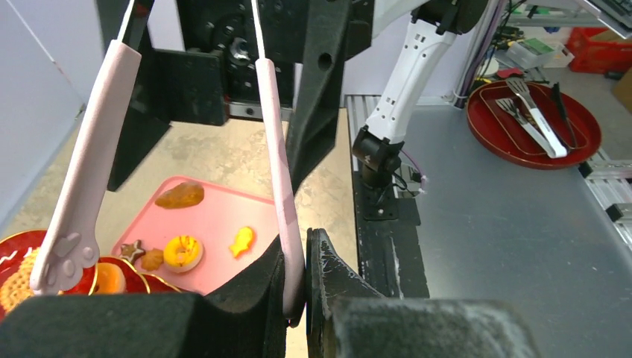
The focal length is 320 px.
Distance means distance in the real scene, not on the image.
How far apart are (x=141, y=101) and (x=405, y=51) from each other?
407 mm

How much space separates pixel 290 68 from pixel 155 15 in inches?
26.09

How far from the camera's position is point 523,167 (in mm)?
721

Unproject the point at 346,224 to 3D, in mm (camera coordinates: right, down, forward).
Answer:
(52, 85, 640)

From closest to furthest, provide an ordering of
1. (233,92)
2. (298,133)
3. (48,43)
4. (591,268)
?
(298,133), (233,92), (591,268), (48,43)

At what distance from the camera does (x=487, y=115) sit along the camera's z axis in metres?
0.804

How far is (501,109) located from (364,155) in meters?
0.473

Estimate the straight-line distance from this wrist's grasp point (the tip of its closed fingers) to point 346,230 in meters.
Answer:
0.492

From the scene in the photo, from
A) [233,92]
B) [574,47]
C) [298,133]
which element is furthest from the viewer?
[574,47]

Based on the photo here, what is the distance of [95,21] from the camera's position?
714mm

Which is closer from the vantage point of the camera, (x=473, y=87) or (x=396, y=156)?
(x=396, y=156)

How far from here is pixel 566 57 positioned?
229.3 centimetres

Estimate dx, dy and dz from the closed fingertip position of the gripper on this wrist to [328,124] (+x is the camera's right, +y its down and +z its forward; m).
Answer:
(0.012, -0.060, 0.050)

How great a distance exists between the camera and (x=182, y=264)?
1.842 ft

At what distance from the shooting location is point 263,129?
80.8 cm

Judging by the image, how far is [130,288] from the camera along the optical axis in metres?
0.435

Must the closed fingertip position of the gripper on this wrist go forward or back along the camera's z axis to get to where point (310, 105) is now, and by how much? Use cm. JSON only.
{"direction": "forward", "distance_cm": 1.9}

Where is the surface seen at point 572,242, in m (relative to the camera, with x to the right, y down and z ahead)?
(0.481, 0.116, 0.606)

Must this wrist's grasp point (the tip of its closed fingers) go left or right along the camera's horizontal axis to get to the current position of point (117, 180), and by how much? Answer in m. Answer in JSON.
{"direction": "left", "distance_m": 0.103}

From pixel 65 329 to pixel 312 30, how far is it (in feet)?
0.544

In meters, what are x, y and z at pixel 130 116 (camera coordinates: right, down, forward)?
(-0.107, -0.037, 0.178)

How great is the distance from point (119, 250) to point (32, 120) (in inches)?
16.37

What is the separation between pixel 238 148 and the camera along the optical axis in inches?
30.30

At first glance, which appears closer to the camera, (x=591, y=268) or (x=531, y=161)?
(x=591, y=268)

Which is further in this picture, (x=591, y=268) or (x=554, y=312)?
(x=591, y=268)

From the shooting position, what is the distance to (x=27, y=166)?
71.5 cm

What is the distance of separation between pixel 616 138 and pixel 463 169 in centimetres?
181.5
